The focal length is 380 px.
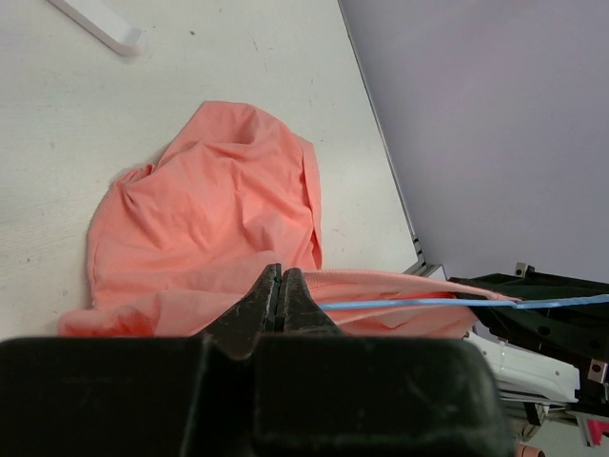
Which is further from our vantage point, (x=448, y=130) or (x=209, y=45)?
(x=448, y=130)

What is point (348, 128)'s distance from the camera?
2.372 feet

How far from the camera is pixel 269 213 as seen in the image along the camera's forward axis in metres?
0.532

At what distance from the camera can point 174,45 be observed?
0.490 metres

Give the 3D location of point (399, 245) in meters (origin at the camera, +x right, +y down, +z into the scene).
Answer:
(0.212, 0.027, 0.780)

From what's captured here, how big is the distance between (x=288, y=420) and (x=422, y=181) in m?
0.872

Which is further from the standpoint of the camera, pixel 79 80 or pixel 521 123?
pixel 521 123

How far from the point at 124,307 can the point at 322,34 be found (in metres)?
0.613

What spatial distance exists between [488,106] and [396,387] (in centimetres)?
81.0

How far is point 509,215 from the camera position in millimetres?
747

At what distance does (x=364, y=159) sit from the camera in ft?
2.444

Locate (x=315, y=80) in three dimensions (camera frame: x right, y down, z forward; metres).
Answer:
(0.033, -0.276, 0.679)

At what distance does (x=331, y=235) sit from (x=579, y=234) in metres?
0.461

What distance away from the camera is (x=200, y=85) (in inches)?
20.02

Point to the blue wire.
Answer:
[409,304]

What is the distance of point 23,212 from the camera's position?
1.152 ft

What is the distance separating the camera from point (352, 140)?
2.384 feet

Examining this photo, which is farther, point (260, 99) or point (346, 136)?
point (346, 136)
